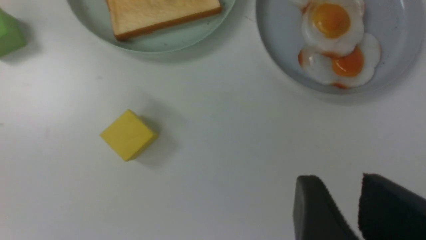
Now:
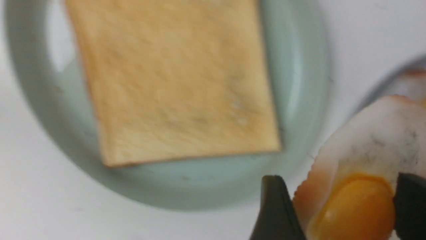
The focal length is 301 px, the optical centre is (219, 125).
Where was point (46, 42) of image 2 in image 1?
out of view
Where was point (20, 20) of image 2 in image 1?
out of view
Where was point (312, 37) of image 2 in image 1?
out of view
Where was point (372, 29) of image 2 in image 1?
out of view
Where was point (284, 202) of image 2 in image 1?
on the gripper
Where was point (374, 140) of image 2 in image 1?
out of view
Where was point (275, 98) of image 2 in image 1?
out of view
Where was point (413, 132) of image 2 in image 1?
out of view
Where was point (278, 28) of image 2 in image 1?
out of view
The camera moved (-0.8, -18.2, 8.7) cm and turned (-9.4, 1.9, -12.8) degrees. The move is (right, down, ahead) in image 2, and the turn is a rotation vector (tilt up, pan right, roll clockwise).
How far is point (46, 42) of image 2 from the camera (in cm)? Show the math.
Same point in image 1: out of view, so can't triangulate
Depth by eye ≈ 18.9 cm
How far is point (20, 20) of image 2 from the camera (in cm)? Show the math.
Same point in image 1: out of view, so can't triangulate
Depth by eye ≈ 18.0 cm
